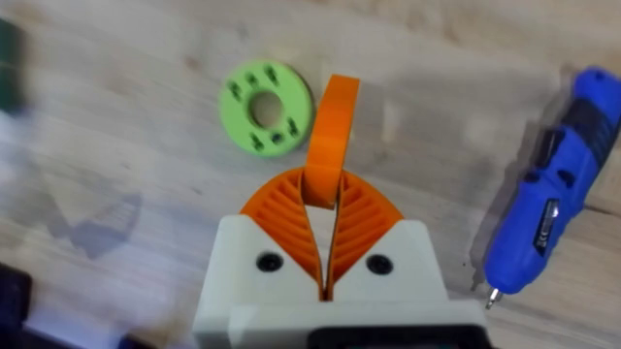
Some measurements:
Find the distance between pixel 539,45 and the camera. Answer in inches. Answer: Close to 12.8 inches.
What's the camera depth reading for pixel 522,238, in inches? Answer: Roughly 12.4 inches.
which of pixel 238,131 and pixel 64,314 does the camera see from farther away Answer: Pixel 64,314 is deeper.
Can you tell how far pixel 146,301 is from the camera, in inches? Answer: Close to 15.9 inches.
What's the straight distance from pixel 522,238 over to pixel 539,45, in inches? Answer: My estimate is 7.0 inches.
